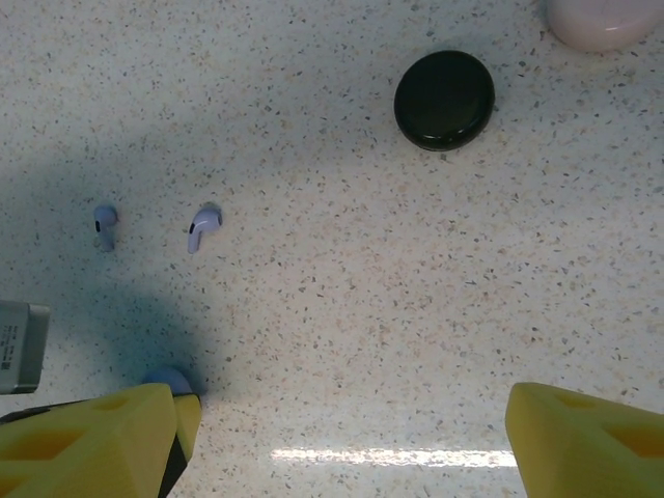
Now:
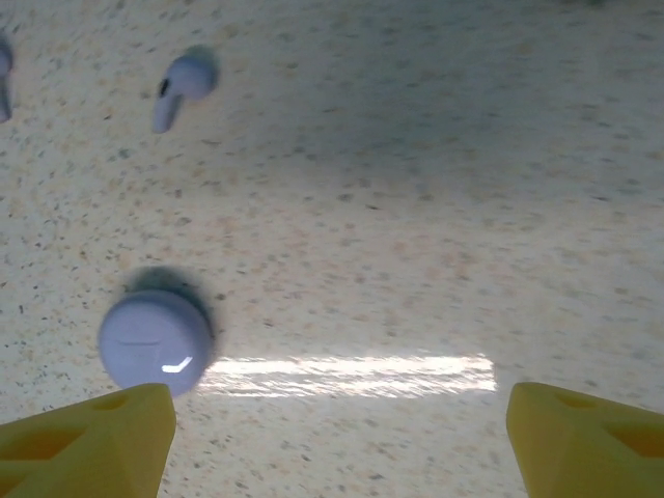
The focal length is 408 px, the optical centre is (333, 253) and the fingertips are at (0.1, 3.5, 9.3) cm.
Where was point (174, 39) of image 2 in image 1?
[201, 198]
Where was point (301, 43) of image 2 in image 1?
[271, 195]
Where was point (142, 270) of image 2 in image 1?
[181, 341]
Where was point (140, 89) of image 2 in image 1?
[182, 227]
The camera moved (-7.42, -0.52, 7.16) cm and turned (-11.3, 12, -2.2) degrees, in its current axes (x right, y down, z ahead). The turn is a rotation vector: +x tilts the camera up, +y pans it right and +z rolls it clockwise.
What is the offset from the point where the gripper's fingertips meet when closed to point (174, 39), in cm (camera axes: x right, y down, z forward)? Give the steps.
Match in image 1: (201, 198)
Lens distortion: small
Without the rotation = (201, 198) rotated by (11.3, -12, 2.2) degrees = (92, 94)
Disparity in x = 92 - 174 = -82 px
Pixels from centre = 92 - 333 = -241 px
Depth = (focal length * move right - pixels from centre * move ahead) / disparity = (408 * (-7.42) - (-241) * 7.16) / (-82) = (-3027.36 - (-1725.56)) / (-82) = -1301.8 / (-82) = 15.9 cm
Right of the camera = (x - centre x) * depth / focal length = (174 - 333) * 15.9 / 408 = -6.2 cm
Down from the camera = (y - centre y) * depth / focal length = (39 - 253) * 15.9 / 408 = -8.3 cm
Offset = (right, down, depth) - fingertips = (-6.2, -8.3, 15.9) - (0.1, 3.5, 9.3) = (-6.3, -11.8, 6.6) cm
Between the fingers? no
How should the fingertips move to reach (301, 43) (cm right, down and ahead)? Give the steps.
Match in image 1: (271, 195)
Lens distortion: small
Without the rotation = (271, 195) rotated by (11.3, -12, 2.2) degrees = (177, 99)
Disparity in x = 177 - 301 = -124 px
Pixels from centre = 177 - 333 = -156 px
Depth = (focal length * move right - pixels from centre * move ahead) / disparity = (408 * (-7.42) - (-156) * 7.16) / (-124) = (-3027.36 - (-1116.96)) / (-124) = -1910.4 / (-124) = 15.4 cm
Right of the camera = (x - centre x) * depth / focal length = (301 - 333) * 15.4 / 408 = -1.2 cm
Down from the camera = (y - centre y) * depth / focal length = (43 - 253) * 15.4 / 408 = -7.9 cm
Offset = (right, down, depth) - fingertips = (-1.2, -7.9, 15.4) - (0.1, 3.5, 9.3) = (-1.3, -11.4, 6.1) cm
Between the fingers? no
